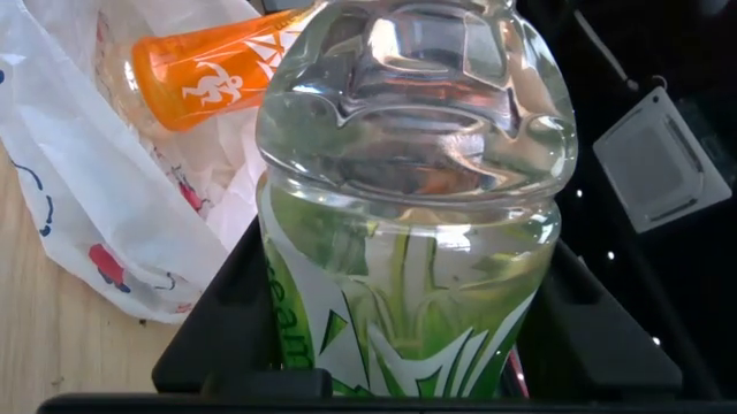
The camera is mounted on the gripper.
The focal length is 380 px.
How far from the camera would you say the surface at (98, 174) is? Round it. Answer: 0.16 metres.
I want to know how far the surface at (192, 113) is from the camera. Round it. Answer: 0.28 metres.
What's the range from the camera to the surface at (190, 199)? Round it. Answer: 0.34 metres.
